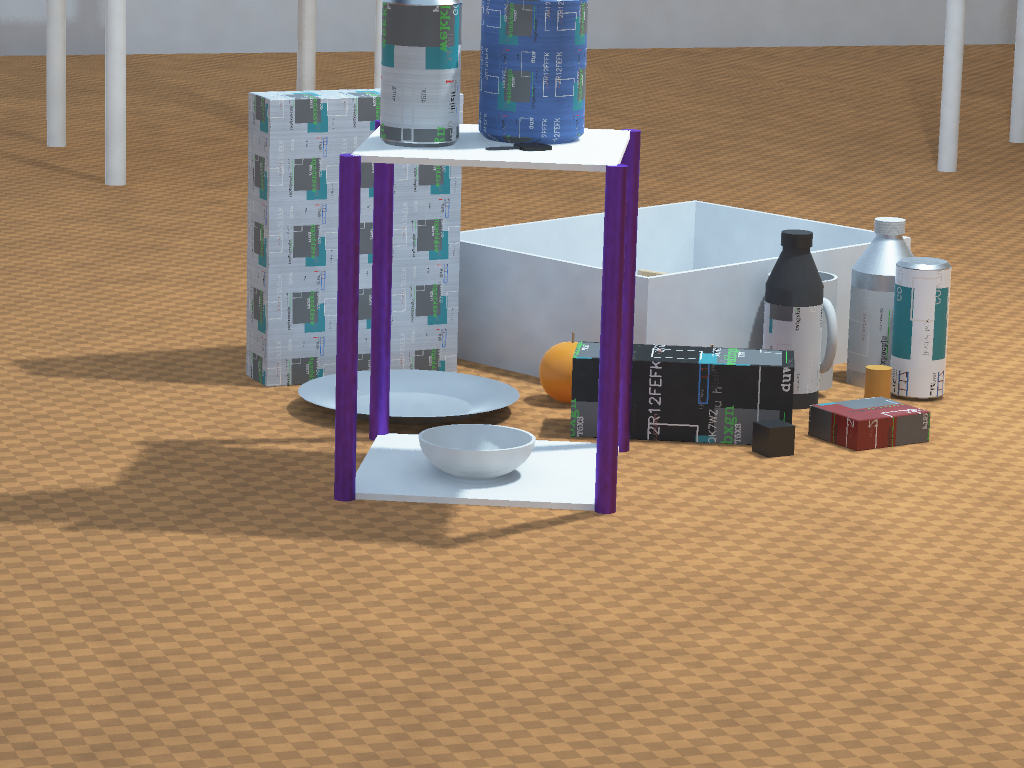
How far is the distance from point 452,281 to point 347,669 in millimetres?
979

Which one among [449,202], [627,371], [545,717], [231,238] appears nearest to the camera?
[545,717]

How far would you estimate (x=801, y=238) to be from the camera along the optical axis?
9.639 ft

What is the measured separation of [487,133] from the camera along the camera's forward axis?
262.1cm

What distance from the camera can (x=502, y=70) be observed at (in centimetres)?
259.9

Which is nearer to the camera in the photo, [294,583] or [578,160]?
[294,583]

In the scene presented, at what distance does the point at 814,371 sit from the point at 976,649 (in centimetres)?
78.2

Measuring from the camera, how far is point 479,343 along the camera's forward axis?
312.5cm

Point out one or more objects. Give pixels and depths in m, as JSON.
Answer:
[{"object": "cylinder", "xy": [878, 381], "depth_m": 2.982}, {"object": "bottle", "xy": [796, 313], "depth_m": 2.940}]

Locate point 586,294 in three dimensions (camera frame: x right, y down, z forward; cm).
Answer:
(7.2, -8.6, 300.9)

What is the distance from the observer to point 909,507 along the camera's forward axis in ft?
8.535

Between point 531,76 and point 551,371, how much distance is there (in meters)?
0.421

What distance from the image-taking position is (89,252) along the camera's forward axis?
369.6 centimetres

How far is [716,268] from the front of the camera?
9.892ft

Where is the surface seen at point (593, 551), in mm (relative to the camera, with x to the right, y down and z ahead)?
(64, 131, 2437)

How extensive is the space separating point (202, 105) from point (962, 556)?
2826 mm

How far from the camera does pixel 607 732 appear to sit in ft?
6.576

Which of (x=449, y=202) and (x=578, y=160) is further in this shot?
(x=449, y=202)
